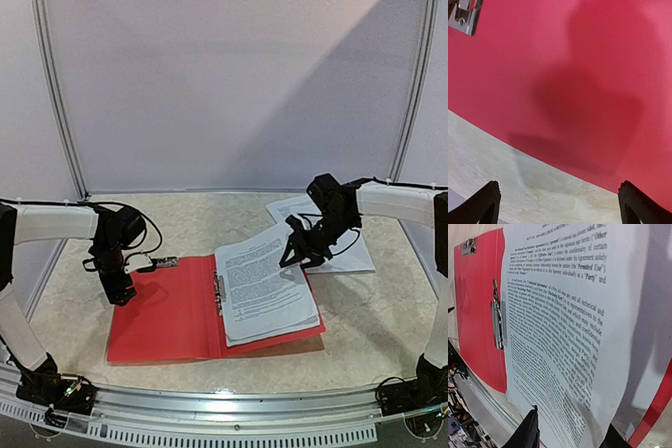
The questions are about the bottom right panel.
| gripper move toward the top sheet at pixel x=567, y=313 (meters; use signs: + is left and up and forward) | [-0.002, 0.048, 0.056] |
